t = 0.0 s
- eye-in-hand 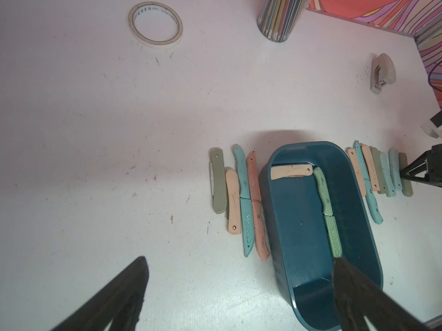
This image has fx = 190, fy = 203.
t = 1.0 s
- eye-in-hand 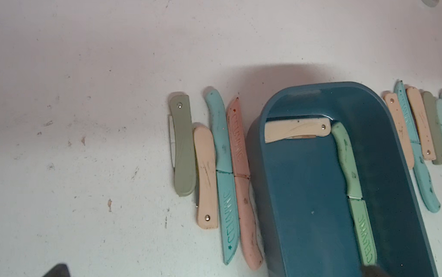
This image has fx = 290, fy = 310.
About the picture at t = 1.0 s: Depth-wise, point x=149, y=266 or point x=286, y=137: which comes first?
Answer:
Point x=149, y=266.
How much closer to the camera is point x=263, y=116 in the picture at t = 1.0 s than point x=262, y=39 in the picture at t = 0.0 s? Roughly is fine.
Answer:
129 mm.
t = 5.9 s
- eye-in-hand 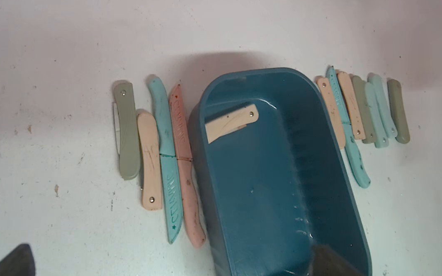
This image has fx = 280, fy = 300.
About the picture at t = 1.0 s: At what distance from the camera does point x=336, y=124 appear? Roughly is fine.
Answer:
361 mm.
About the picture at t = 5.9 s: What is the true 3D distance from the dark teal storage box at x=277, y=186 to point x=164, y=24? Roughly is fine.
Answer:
237 mm.
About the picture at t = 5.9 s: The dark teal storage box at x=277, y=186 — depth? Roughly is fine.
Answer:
371 mm.
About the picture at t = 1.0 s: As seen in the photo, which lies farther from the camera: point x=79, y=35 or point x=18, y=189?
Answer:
Point x=79, y=35.
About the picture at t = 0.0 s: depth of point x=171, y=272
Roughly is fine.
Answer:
266 mm.
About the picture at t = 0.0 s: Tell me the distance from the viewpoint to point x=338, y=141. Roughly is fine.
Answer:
384 mm.
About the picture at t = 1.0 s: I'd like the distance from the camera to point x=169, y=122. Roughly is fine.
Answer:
306 mm.
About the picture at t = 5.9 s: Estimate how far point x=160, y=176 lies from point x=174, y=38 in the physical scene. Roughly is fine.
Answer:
162 mm.
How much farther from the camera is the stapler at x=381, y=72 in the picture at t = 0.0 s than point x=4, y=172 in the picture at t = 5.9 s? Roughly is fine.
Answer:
201 mm.
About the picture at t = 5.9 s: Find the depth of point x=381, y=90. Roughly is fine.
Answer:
497 mm.
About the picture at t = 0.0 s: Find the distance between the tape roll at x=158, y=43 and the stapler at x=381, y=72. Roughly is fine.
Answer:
527 mm.
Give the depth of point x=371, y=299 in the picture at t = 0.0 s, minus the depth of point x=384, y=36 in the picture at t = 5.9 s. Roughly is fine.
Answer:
-479 mm.
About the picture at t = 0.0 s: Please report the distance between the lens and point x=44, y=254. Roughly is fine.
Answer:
245 mm.
